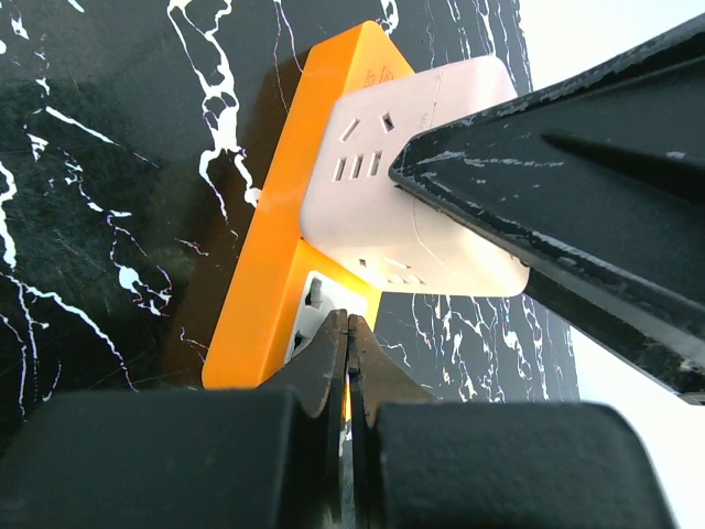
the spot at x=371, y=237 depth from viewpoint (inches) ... 4.7
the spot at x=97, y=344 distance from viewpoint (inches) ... 4.8
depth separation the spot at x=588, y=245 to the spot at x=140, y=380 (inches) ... 2.1
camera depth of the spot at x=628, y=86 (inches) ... 3.2
